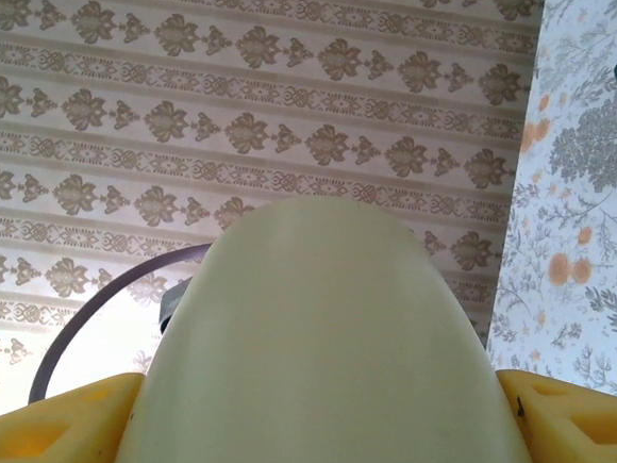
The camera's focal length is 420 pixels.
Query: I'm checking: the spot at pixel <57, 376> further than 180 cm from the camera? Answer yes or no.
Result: No.
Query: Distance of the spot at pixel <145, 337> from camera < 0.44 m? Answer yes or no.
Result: No.
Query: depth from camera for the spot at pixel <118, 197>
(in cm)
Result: 70.0 cm.
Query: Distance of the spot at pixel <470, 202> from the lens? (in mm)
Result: 703 mm.
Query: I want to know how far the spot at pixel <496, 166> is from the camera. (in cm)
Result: 69.9 cm.
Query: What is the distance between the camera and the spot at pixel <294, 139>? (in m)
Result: 0.695 m.
